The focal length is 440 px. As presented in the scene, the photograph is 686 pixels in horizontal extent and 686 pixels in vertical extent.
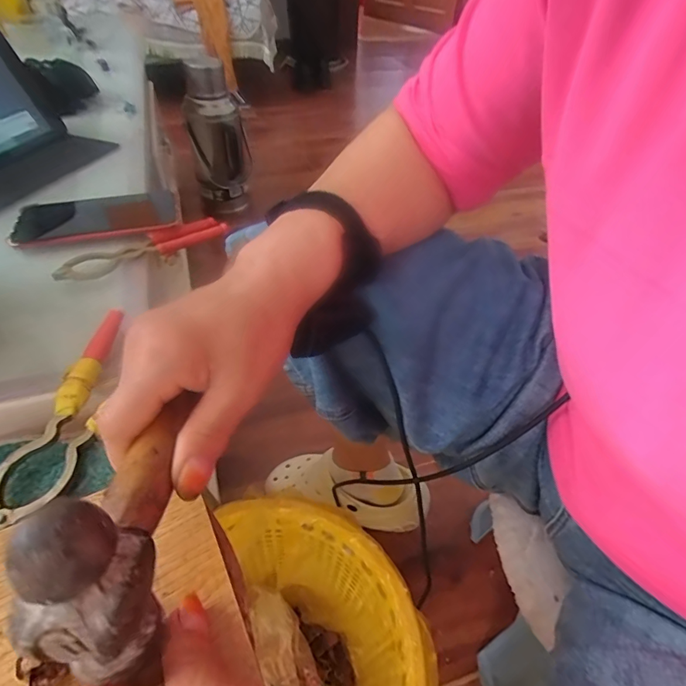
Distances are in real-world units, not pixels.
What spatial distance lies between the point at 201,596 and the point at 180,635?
2.6 cm

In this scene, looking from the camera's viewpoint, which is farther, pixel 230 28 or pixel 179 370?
pixel 230 28

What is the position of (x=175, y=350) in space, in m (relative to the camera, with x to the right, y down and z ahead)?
(-0.077, 0.004, 0.199)

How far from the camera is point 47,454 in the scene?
282 mm

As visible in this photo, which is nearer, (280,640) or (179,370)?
(179,370)

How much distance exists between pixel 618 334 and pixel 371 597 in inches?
14.03

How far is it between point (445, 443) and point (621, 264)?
21.5 cm

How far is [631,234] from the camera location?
0.21 m

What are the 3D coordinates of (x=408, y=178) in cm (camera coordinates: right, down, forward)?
(4.8, -11.9, 31.8)

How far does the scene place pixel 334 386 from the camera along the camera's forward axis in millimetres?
370

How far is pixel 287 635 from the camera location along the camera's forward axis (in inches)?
19.40

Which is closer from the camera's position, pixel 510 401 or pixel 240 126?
pixel 510 401

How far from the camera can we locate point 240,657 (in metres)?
0.20

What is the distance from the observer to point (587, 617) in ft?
1.06

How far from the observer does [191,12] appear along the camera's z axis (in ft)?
7.12

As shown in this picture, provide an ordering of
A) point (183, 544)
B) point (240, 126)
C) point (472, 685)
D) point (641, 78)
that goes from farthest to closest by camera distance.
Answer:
1. point (240, 126)
2. point (472, 685)
3. point (183, 544)
4. point (641, 78)

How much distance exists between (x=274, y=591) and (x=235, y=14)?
8.014 ft

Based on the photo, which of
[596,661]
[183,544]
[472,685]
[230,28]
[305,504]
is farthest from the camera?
[230,28]

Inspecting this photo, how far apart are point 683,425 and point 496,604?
1.791ft

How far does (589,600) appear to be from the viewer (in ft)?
1.10

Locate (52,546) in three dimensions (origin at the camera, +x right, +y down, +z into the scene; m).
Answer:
(-0.082, 0.058, 0.124)

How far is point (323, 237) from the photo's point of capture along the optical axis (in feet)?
0.86

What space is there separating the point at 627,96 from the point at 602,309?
0.10 meters
